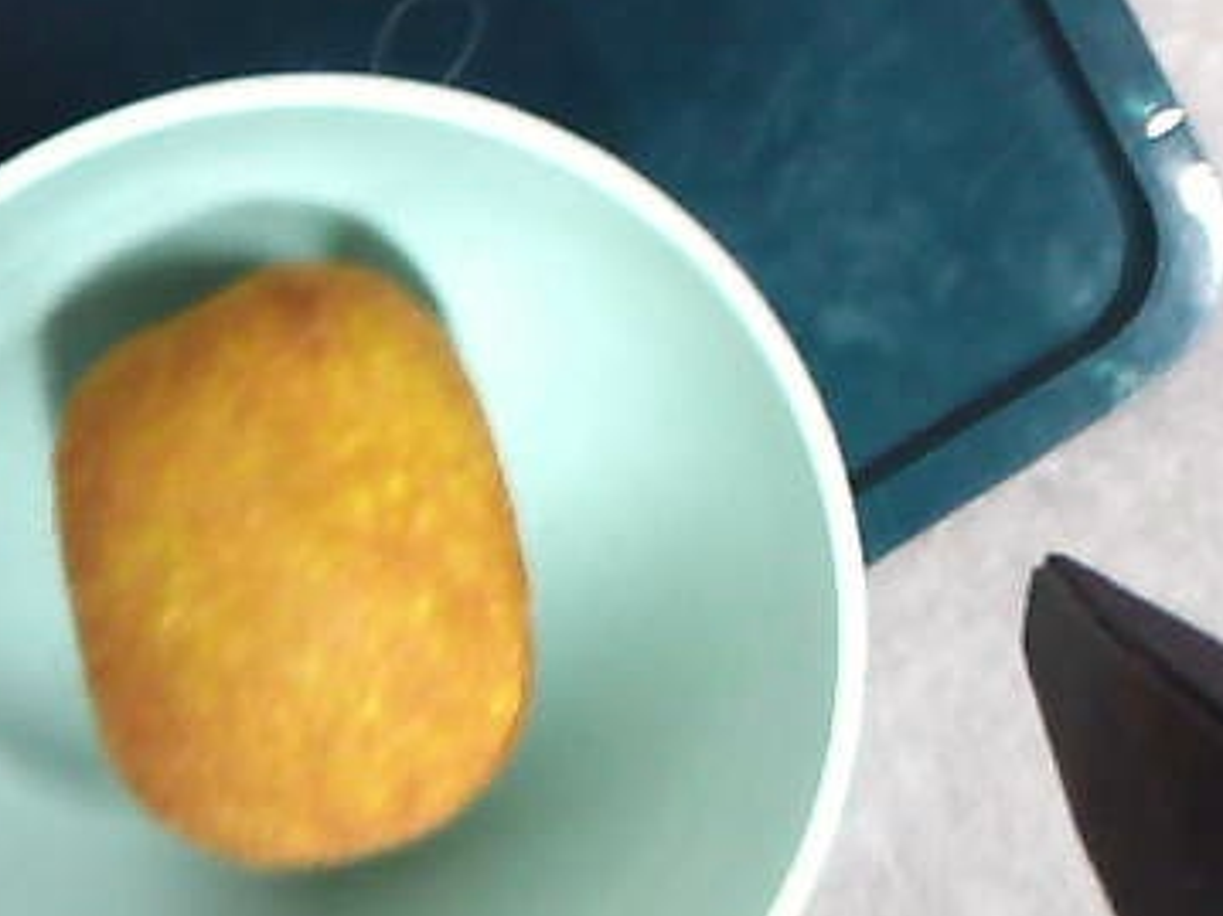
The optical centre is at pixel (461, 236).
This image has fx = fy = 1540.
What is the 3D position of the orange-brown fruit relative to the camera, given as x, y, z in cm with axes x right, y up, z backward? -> (-2.0, -3.4, -17.6)
